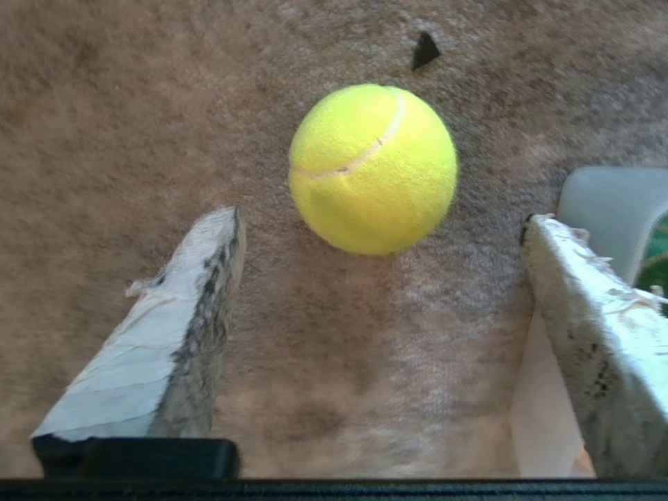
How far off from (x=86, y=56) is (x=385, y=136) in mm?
150

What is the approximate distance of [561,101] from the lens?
20.5 centimetres

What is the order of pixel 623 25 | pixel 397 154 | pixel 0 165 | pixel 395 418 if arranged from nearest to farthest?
pixel 397 154, pixel 623 25, pixel 0 165, pixel 395 418

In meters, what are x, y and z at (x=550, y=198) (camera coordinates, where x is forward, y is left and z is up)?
(0.221, -0.108, 0.026)

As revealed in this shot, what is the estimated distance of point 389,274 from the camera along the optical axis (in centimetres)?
24.0

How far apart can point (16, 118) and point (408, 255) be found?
0.681 ft

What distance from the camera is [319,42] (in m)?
0.20

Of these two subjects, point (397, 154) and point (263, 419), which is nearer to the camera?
point (397, 154)

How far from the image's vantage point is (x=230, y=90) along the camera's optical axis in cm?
21.3

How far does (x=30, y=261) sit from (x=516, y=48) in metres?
0.27

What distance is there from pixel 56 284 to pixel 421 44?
0.761ft

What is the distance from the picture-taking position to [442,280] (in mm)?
239

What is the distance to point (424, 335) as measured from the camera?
0.827 feet

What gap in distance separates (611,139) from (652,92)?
1.01 inches

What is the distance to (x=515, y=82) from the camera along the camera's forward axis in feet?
0.67

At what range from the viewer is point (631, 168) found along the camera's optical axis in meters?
0.21

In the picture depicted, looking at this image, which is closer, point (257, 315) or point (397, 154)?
point (397, 154)

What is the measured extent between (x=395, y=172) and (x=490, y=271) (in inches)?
3.94

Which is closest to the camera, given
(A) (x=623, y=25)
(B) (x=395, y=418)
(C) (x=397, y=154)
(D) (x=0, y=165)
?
(C) (x=397, y=154)

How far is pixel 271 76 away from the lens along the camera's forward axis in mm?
210

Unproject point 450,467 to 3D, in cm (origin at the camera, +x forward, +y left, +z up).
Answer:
(28.4, -7.5, -14.0)

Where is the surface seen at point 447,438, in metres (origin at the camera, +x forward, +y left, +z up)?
(0.276, -0.071, -0.117)

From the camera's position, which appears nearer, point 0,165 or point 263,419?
point 0,165
